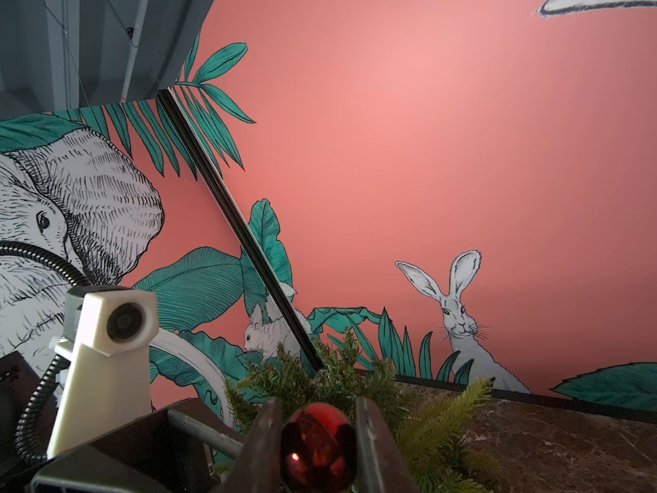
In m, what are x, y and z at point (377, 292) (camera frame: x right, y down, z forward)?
(0.115, 0.103, 0.662)

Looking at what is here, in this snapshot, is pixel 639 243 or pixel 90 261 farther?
pixel 90 261

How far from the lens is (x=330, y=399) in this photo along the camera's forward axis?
0.791ft

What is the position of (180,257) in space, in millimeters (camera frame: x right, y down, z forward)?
(-400, 28, 721)

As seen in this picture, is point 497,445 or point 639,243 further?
point 497,445

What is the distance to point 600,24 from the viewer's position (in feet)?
1.05

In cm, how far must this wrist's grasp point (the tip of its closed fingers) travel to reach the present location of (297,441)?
1.6

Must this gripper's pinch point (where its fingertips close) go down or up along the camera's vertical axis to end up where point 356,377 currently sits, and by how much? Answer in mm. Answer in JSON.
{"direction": "down", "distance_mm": 62}

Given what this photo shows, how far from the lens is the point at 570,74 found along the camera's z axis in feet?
1.14

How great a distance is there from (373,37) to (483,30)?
0.16 metres

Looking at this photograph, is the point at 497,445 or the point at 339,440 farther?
the point at 497,445

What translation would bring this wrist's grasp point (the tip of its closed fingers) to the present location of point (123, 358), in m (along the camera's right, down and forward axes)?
(-0.106, 0.003, 0.047)

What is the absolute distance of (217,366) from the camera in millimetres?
731

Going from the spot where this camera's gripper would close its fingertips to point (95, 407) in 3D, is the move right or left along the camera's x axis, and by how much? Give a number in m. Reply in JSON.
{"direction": "left", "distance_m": 0.115}

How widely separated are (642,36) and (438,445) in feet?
1.41

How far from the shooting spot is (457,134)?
0.44 metres

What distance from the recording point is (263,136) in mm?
673

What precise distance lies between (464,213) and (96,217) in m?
0.78

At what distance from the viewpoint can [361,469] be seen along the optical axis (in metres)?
0.07

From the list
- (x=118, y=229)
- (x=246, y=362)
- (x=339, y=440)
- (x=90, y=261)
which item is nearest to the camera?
(x=339, y=440)

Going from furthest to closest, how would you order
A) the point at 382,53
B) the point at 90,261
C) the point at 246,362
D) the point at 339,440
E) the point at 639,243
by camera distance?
the point at 246,362
the point at 90,261
the point at 382,53
the point at 639,243
the point at 339,440

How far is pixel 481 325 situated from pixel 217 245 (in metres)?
0.69

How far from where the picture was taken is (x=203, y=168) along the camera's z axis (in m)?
0.82

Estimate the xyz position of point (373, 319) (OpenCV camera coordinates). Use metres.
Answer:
(0.113, 0.174, 0.704)

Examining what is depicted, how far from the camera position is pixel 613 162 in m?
0.35

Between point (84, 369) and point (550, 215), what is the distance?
20.84 inches

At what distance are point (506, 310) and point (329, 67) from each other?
518 mm
